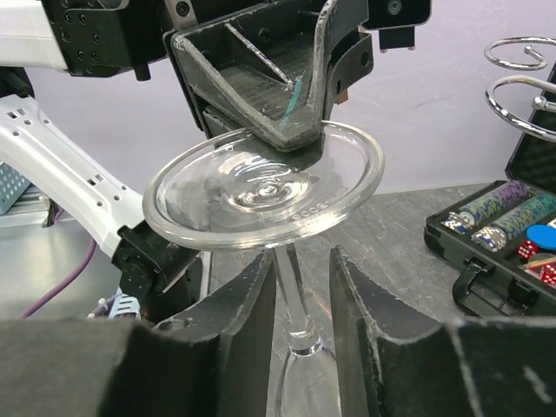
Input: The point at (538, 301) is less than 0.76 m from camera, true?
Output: Yes
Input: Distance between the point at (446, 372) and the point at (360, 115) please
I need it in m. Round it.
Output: 0.71 m
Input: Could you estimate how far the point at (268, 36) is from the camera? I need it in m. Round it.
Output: I'd say 0.17 m.
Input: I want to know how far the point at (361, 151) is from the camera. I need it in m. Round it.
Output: Approximately 0.11 m.
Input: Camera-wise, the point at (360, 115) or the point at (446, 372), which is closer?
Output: The point at (446, 372), by the look of it.
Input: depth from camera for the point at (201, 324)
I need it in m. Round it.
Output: I'd say 0.07 m.
